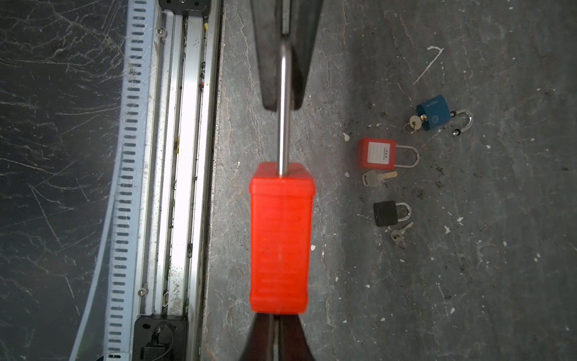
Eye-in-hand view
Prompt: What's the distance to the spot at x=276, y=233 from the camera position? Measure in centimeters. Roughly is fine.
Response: around 6 centimeters

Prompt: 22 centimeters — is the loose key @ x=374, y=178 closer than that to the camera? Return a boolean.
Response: false

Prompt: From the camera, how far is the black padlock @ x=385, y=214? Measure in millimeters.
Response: around 292 millimeters

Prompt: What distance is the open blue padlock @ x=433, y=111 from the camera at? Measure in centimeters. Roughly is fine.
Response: around 29 centimeters

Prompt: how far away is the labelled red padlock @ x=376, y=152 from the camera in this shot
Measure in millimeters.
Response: around 282 millimeters

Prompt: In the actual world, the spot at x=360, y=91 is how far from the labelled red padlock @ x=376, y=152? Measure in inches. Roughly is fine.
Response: around 4 inches

